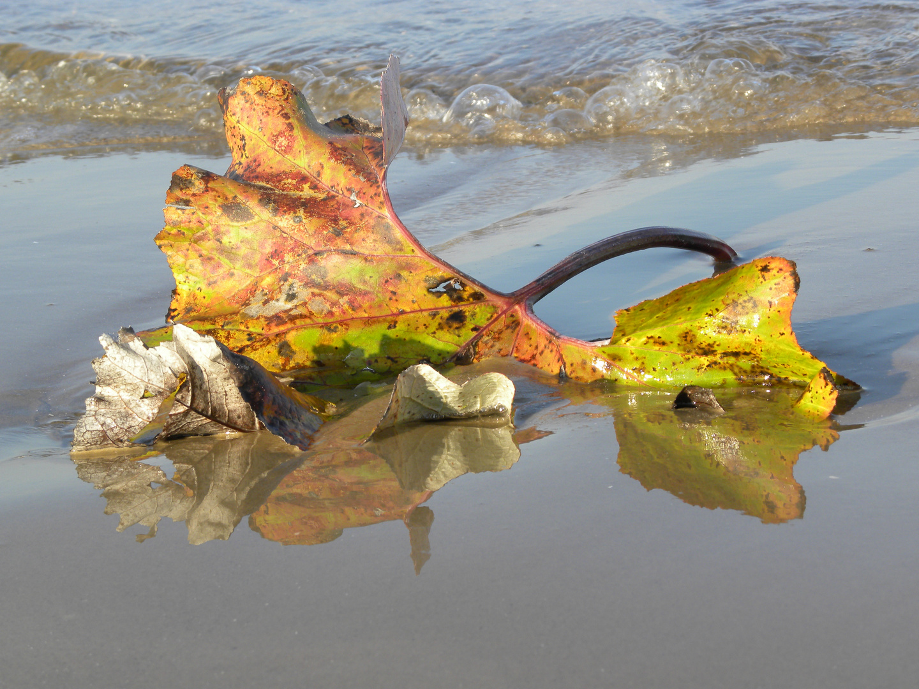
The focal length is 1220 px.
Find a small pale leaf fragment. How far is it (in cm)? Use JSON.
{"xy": [446, 397], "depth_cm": 30.1}
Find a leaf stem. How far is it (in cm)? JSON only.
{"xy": [618, 250], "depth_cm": 34.9}
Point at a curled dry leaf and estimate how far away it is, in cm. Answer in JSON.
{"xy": [186, 395], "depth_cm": 28.9}
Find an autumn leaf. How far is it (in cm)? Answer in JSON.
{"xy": [403, 300], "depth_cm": 33.3}
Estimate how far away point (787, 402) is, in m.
0.303
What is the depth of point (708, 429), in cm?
29.3
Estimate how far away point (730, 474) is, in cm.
27.1
